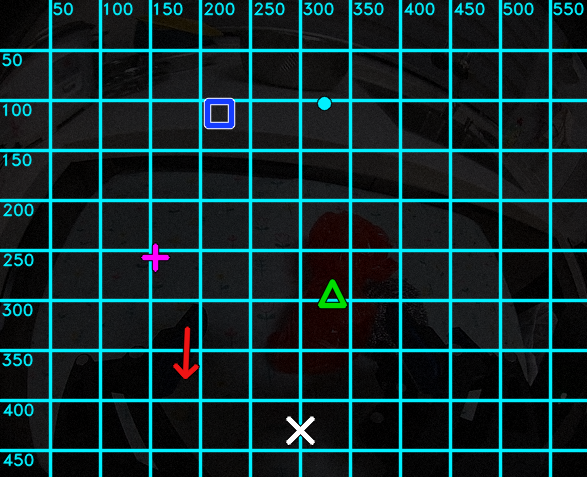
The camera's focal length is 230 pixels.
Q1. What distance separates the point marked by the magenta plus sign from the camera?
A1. 199 mm

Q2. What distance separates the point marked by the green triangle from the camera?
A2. 131 mm

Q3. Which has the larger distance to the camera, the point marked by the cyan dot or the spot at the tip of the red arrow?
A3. the point marked by the cyan dot

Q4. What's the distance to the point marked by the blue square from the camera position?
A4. 254 mm

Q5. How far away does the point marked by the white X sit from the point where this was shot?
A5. 127 mm

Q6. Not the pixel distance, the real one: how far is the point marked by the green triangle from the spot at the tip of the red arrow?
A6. 134 mm

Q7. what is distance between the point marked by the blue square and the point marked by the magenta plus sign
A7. 197 mm

